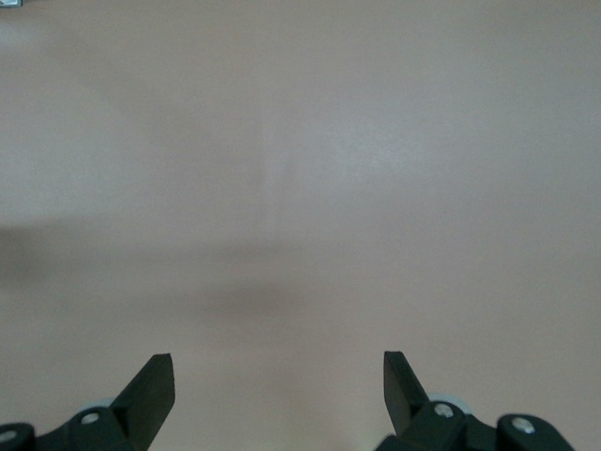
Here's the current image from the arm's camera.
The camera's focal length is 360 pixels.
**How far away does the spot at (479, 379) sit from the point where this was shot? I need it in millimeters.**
The camera is 687 millimeters from the spot at (479, 379).

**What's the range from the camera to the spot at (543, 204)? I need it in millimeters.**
646 millimeters from the camera.

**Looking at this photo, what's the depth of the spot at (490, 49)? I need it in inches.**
Around 24.3 inches.

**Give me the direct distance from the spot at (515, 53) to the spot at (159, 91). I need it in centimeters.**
~62.4 centimeters

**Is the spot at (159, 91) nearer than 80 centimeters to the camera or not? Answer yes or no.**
yes

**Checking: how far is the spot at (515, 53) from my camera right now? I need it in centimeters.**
Maybe 61.7 centimeters.

